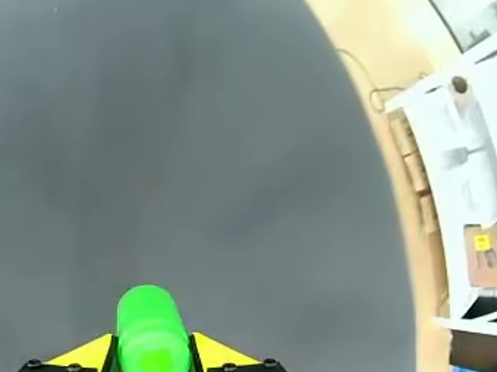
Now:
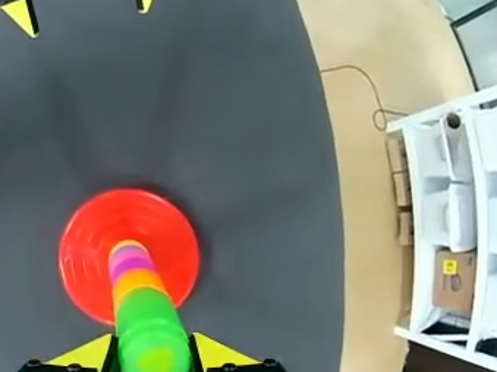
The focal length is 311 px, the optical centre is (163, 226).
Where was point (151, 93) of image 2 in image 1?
[69, 181]
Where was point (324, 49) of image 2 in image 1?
hidden
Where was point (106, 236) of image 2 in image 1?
out of view
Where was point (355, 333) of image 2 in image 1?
hidden
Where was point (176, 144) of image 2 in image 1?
[136, 273]
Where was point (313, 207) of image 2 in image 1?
[378, 298]
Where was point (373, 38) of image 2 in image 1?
[346, 12]
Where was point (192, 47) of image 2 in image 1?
[129, 71]
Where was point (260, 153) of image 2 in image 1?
[290, 242]
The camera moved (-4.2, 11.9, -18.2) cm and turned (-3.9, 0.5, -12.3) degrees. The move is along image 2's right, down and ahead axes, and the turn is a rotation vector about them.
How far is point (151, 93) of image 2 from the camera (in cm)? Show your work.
Same point in image 1: (69, 181)
Lens distortion: too large to triangulate
Depth by eye: about 38.6 cm
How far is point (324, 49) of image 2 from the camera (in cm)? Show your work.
Same point in image 1: hidden, so can't triangulate
Depth by eye: about 119.7 cm
